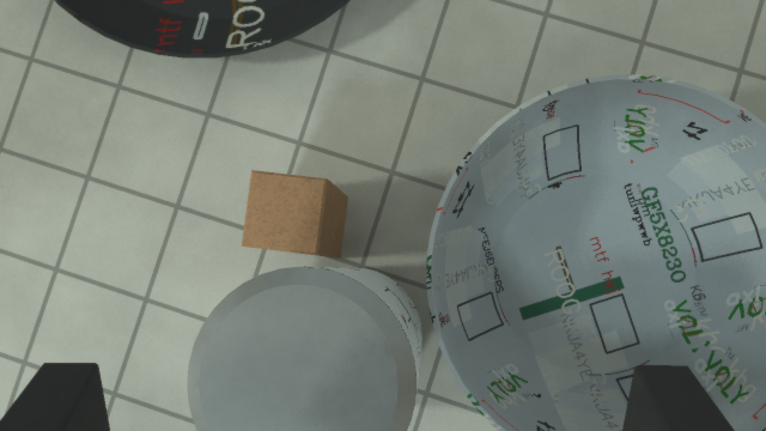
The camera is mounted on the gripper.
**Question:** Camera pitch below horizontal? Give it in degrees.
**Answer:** 85

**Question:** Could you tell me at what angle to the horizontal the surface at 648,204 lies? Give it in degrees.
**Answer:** 0

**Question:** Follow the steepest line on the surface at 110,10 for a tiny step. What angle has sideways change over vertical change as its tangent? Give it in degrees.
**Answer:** 48

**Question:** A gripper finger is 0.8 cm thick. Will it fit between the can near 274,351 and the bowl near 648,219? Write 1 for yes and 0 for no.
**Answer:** 0

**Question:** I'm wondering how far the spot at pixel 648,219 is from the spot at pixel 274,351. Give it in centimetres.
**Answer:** 17.7

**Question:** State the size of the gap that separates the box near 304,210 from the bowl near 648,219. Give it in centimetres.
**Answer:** 3.4

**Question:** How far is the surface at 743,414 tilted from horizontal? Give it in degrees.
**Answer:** 75

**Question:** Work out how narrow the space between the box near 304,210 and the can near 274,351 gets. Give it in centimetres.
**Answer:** 0.4

